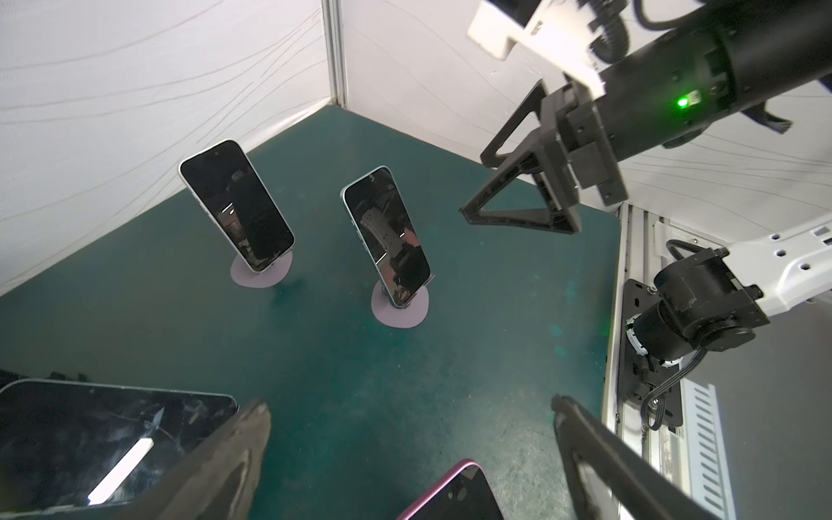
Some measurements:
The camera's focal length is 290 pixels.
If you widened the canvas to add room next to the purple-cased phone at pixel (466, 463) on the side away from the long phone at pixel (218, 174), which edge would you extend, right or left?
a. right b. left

a

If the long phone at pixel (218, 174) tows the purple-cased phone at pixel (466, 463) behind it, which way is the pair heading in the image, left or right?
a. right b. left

b

